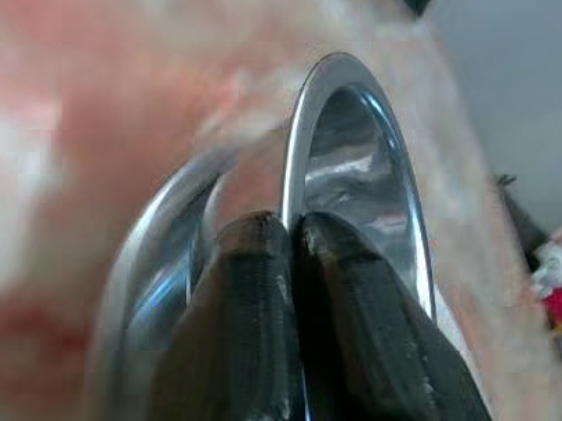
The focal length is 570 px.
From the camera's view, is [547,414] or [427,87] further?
[427,87]

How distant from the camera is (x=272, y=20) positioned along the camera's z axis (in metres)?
0.33

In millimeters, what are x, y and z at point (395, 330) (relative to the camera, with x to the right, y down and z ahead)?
(13, 14, 68)

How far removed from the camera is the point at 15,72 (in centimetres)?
15.9

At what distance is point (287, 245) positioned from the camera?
88mm

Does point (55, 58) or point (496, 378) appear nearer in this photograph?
point (55, 58)

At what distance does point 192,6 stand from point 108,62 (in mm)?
80

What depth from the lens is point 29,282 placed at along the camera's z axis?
0.13 metres

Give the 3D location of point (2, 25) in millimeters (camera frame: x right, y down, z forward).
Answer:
(-84, -56, 162)

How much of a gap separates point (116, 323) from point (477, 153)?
54.7cm

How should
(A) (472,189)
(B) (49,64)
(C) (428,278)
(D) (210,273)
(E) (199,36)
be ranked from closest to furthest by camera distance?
(D) (210,273)
(B) (49,64)
(C) (428,278)
(E) (199,36)
(A) (472,189)

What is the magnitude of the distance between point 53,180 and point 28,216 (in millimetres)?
15

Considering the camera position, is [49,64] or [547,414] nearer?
[49,64]

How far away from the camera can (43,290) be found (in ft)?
0.44

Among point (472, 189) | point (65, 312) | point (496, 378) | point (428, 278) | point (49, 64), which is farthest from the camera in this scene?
point (472, 189)

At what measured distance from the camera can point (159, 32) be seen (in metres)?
0.23

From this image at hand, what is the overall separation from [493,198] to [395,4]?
0.802 feet

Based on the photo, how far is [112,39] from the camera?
0.20 m

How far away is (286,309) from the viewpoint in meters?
0.07

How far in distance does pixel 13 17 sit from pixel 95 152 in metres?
0.05

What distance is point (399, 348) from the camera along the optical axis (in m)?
0.07

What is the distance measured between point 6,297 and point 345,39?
1.136 feet

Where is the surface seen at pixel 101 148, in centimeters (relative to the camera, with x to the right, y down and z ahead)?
(-5.6, -1.9, 17.2)
